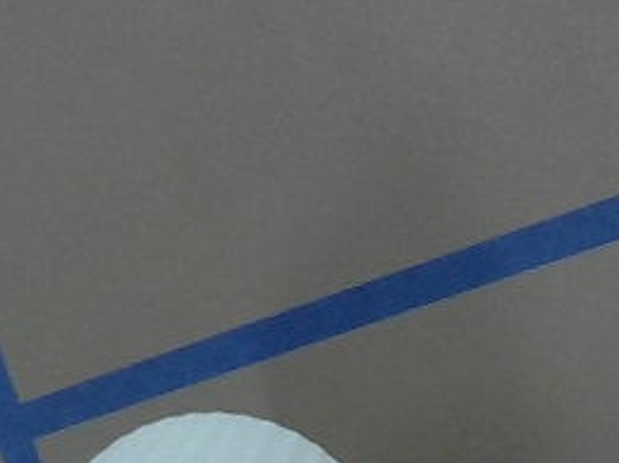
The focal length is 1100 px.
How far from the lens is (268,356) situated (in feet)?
0.90

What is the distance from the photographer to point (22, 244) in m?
0.29

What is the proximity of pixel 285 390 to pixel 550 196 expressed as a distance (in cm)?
8.0

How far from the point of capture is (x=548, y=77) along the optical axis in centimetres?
25.9

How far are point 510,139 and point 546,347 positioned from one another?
1.97 inches

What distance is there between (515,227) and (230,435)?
9.6cm

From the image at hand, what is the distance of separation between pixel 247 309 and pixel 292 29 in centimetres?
7.0

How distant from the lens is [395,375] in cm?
27.0

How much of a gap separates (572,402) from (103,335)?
0.12 metres

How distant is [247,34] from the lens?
27.2 cm

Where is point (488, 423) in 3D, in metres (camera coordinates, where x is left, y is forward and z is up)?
(-0.043, 0.267, -0.047)

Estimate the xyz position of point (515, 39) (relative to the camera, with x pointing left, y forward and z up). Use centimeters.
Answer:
(-4.8, 26.0, 4.5)

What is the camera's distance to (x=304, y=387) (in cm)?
27.5

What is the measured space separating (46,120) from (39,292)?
45mm

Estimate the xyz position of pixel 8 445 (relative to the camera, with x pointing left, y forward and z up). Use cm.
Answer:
(8.0, 29.0, -5.7)

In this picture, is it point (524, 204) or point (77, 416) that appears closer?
point (524, 204)

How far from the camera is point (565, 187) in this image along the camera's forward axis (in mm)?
260

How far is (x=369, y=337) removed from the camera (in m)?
0.27

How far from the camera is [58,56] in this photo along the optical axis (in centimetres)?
28.2
